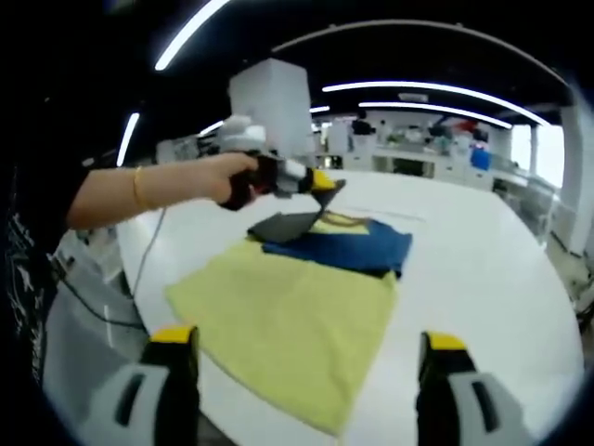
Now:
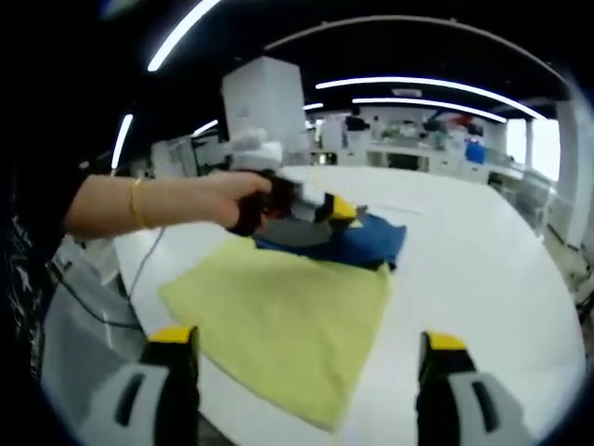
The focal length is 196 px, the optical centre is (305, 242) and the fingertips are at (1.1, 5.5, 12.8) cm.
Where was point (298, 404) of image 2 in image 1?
[299, 406]
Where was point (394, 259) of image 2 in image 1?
[400, 267]
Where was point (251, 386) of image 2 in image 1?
[253, 387]
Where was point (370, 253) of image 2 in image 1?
[376, 259]
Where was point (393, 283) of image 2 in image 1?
[399, 291]
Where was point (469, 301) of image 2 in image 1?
[472, 307]
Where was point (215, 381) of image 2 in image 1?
[216, 381]
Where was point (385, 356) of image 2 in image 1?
[389, 361]
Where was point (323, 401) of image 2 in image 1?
[328, 406]
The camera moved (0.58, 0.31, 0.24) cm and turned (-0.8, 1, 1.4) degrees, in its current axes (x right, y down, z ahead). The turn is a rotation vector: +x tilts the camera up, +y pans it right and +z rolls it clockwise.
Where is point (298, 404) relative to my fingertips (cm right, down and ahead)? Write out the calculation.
In image 1: (299, 406)
Lens distortion: too large to triangulate
Depth by eye ~ 13.5 cm
Right of the camera ~ -0.7 cm
Down from the camera ~ 15.1 cm
Offset = (right, down, depth) - fingertips = (-0.7, 15.1, 13.5) - (1.1, 5.5, 12.8) = (-1.8, 9.6, 0.7) cm
Is that point where the fingertips would close? no
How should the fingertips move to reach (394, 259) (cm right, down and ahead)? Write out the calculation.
In image 1: (400, 267)
Lens distortion: small
With the camera's turn undone = (400, 267) rotated by (0.8, -1, -1.4) degrees = (396, 262)
Disparity in y = 262 - 259 = 3 px, too small to triangulate
Depth by eye ~ 29.0 cm
Right of the camera ~ 14.3 cm
Down from the camera ~ 2.8 cm
Offset = (right, down, depth) - fingertips = (14.3, 2.8, 29.0) - (1.1, 5.5, 12.8) = (13.2, -2.7, 16.2) cm
Is that point where the fingertips would close? no
